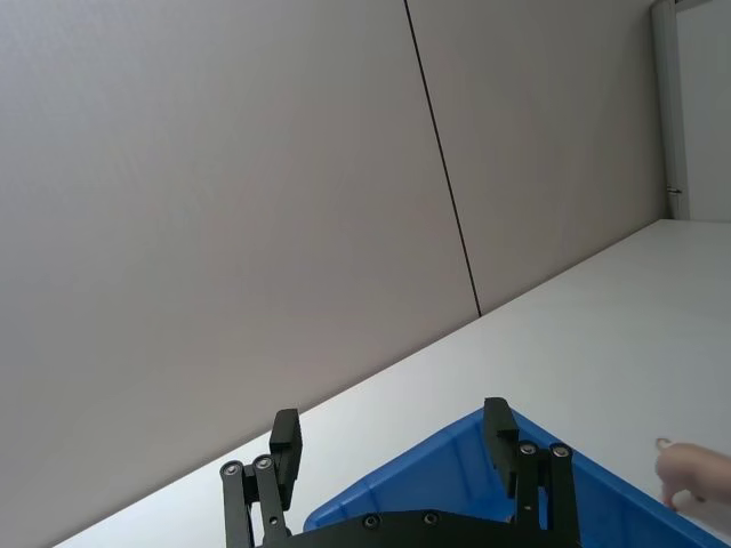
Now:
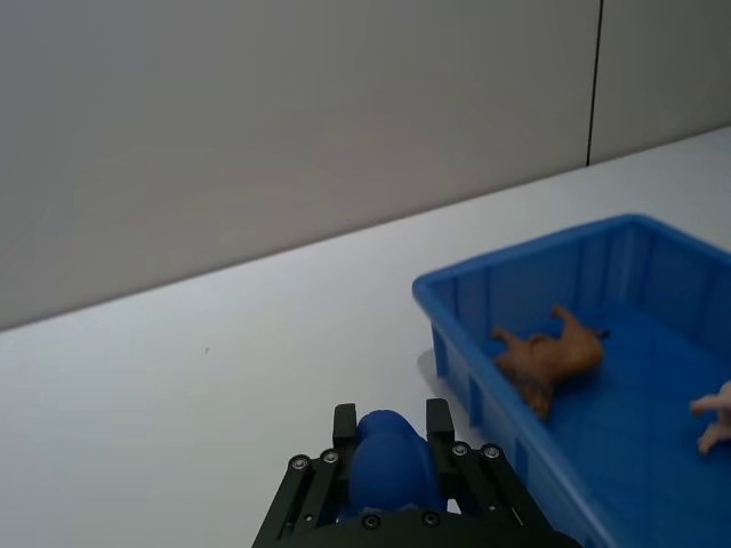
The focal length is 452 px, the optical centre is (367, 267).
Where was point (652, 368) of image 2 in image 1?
out of view
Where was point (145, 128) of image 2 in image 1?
[53, 389]
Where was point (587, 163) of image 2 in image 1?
[479, 314]
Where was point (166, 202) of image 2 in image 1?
[80, 452]
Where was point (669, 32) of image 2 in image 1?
[513, 200]
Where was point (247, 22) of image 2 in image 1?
[143, 278]
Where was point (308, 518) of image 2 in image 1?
on the gripper
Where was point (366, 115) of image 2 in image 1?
[266, 326]
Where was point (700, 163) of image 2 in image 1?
[570, 300]
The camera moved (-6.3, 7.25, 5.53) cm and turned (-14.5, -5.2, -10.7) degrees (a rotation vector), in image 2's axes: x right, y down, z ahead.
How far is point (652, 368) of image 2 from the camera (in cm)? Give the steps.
Same point in image 1: out of view, so can't triangulate
Estimated depth ≈ 27.4 cm
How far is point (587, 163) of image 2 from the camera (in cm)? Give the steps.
Same point in image 1: (479, 314)
Lens distortion: small
Without the rotation = (479, 314) rotated by (14.5, 5.2, 10.7) degrees = (523, 224)
Shift in x = 523 - 587 = -64 px
Pixels from centre = 523 - 367 = 156 px
Depth = (focal length * move right - pixels from centre * move ahead) / shift = (452 * (-6.3) - 156 * 5.53) / (-64) = (-2847.6 - 862.68) / (-64) = -3710.28 / (-64) = 58.0 cm
